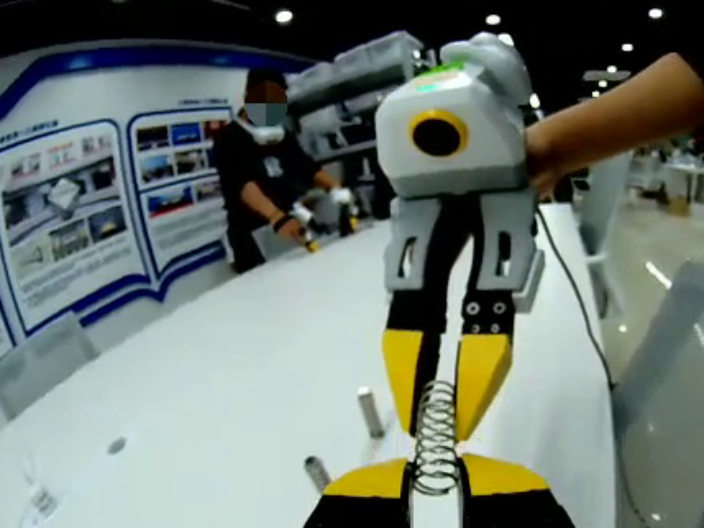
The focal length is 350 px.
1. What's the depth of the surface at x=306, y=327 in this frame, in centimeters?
Around 65.8cm.
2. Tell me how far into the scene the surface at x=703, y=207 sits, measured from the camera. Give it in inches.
Roughly 128.3in from the viewpoint.
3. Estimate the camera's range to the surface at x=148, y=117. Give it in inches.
The camera is 77.4in from the surface at x=148, y=117.
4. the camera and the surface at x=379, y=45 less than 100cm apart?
No
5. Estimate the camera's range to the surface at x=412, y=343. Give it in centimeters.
Approximately 15.0cm.
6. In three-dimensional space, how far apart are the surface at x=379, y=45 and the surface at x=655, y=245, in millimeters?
approx 3206mm
